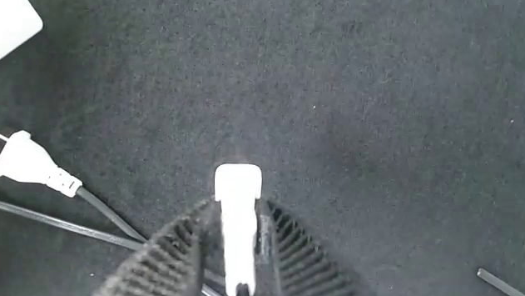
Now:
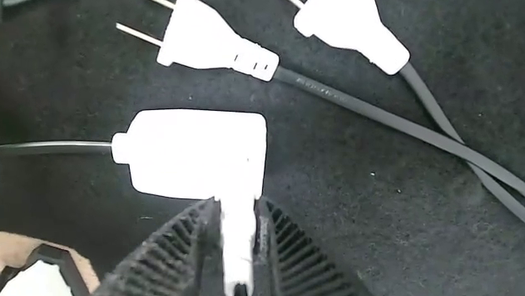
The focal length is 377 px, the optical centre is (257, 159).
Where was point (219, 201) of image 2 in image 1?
moved
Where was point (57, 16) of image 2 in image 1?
out of view
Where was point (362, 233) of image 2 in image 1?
out of view
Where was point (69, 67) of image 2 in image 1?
out of view
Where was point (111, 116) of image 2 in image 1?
out of view
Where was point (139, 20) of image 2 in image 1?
out of view
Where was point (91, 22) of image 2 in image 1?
out of view
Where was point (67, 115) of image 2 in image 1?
out of view
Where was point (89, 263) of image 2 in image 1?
out of view
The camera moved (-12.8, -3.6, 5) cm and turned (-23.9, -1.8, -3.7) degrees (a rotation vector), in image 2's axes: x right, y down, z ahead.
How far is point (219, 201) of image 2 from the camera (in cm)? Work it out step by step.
Match in image 1: it moved, so can't triangulate
Depth by eye ≈ 12.9 cm
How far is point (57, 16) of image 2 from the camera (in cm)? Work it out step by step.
Match in image 1: out of view, so can't triangulate
Depth by eye ≈ 13.1 cm
